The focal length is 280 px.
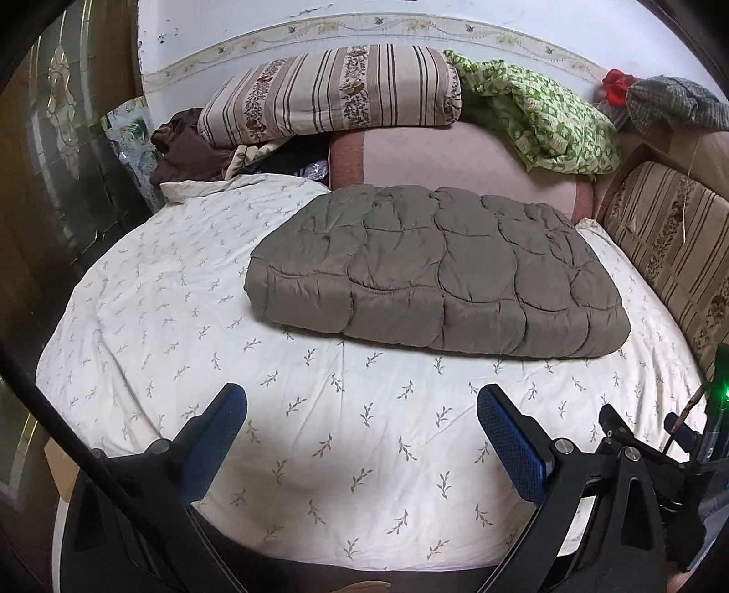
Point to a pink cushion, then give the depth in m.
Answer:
[456, 160], 0.631 m

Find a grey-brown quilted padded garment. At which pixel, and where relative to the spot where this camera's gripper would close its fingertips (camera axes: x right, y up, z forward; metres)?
[438, 269], offset (0.082, 0.074, 0.166)

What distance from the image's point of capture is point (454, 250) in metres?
0.311

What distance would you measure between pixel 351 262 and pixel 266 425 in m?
0.196

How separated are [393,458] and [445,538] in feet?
0.321

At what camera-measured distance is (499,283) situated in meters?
0.288

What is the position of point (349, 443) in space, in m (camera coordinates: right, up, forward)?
(-0.013, -0.133, 0.250)

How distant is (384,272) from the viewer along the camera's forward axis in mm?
293

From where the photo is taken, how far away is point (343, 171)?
70.0 cm

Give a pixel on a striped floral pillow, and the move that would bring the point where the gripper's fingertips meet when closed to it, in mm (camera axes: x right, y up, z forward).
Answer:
(333, 96), offset (-75, 567, 438)

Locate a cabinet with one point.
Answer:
[55,183]

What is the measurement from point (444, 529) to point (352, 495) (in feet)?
0.303

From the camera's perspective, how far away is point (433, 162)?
2.098 feet

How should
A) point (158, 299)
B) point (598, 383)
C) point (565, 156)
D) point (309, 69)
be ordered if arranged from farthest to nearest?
point (309, 69)
point (565, 156)
point (158, 299)
point (598, 383)

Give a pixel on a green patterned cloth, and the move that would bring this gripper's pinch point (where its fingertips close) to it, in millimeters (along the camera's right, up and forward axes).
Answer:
[547, 123], offset (434, 463, 318)

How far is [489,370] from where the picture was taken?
1.018ft

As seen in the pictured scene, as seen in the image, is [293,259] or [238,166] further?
[238,166]

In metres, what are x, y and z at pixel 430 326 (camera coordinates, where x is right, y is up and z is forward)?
(0.072, -0.022, 0.294)

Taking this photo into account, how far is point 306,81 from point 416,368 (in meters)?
0.762

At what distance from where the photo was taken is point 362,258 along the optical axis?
305mm

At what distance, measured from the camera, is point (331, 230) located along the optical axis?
0.348m

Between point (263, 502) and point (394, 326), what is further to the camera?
point (394, 326)
